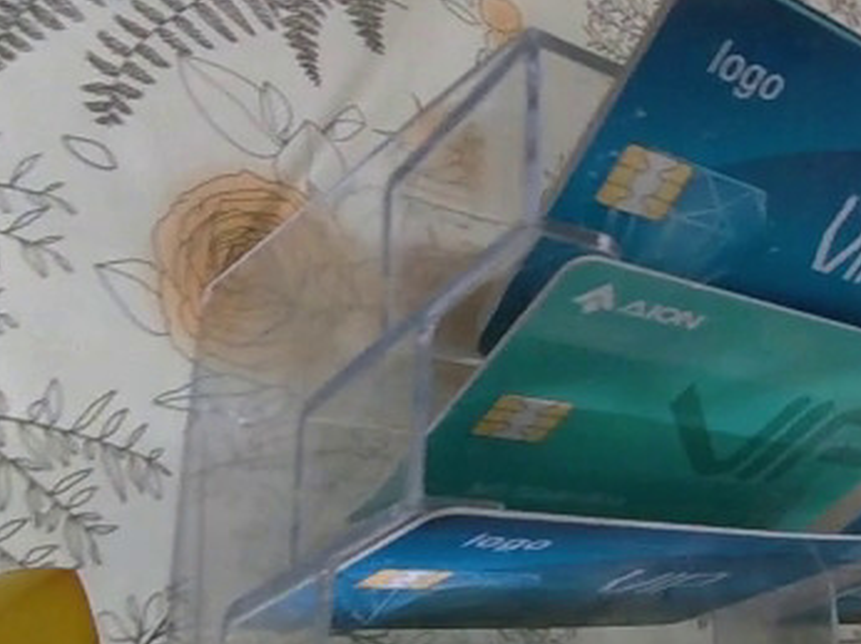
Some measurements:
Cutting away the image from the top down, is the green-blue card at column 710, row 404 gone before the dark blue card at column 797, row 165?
no

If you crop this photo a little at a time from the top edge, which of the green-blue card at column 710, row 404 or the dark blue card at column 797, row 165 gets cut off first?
the dark blue card

